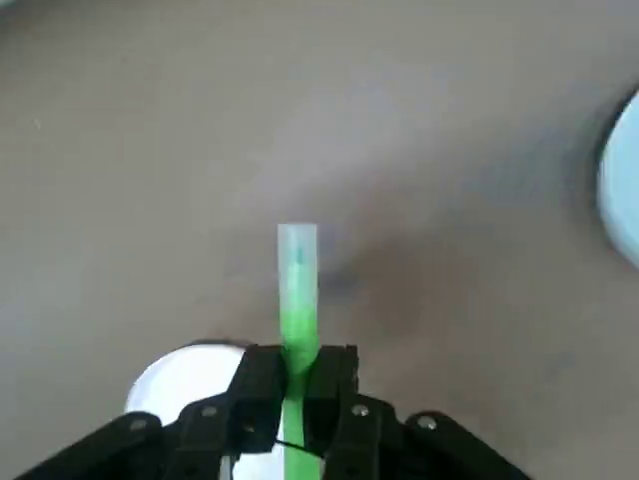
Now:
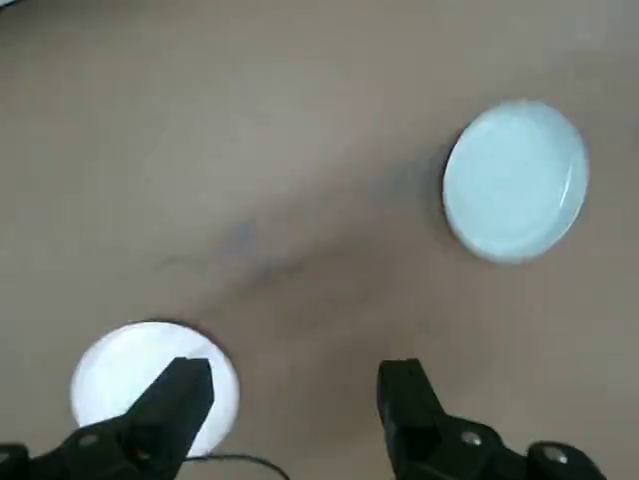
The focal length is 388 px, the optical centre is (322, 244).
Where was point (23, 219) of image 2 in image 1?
[70, 223]
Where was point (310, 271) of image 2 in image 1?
[401, 286]
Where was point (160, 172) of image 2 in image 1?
[213, 163]
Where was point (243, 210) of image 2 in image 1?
[314, 208]
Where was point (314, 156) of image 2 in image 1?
[407, 133]
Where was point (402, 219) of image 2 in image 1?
[533, 216]
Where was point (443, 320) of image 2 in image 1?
[591, 357]
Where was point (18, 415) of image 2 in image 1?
[77, 436]
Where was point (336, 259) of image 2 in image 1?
[438, 271]
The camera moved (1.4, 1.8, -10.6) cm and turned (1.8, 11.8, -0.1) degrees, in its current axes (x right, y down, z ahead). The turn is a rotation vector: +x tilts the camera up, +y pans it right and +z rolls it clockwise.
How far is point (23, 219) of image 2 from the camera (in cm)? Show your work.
In image 1: (70, 223)
Lens distortion: small
Without the rotation = (70, 223) rotated by (-1.8, -11.8, 0.1) degrees = (-63, 232)
Parallax in x = -63 - 23 = -86 px
Pixels from centre = -63 - 322 = -385 px
Depth = (focal length * move right - pixels from centre * move ahead) / parallax = (388 * 1.4 - (-385) * (-10.6)) / (-86) = (543.2 - 4081) / (-86) = -3537.8 / (-86) = 41.1 cm
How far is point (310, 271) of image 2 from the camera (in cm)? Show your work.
In image 1: (401, 286)
Lens distortion: small
Without the rotation = (401, 286) rotated by (-1.8, -11.8, 0.1) degrees = (320, 298)
Parallax in y = 298 - 271 = 27 px
Pixels from centre = 298 - 244 = 54 px
Depth = (focal length * move down - pixels from centre * move ahead) / parallax = (388 * 1.8 - 54 * (-10.6)) / 27 = (698.4 - (-572.4)) / 27 = 1270.8 / 27 = 47.1 cm
